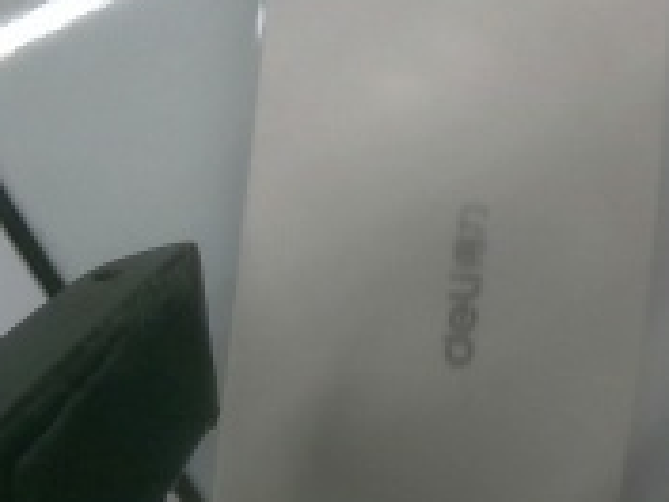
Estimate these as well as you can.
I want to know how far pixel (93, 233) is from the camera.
137 mm
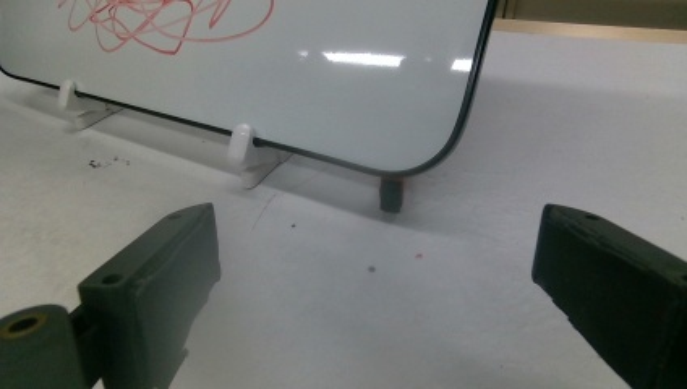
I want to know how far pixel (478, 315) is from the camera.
143 mm
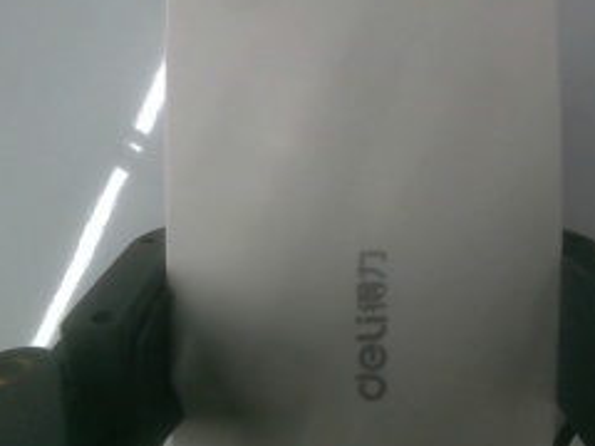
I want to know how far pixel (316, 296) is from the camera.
80 mm
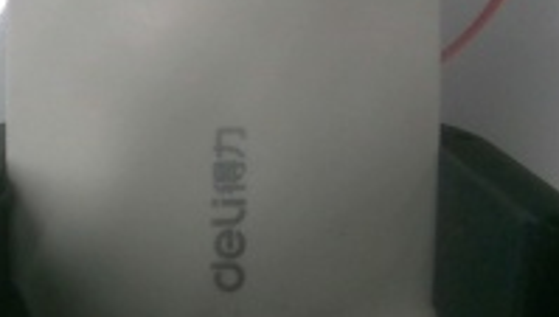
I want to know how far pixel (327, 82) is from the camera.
85 mm
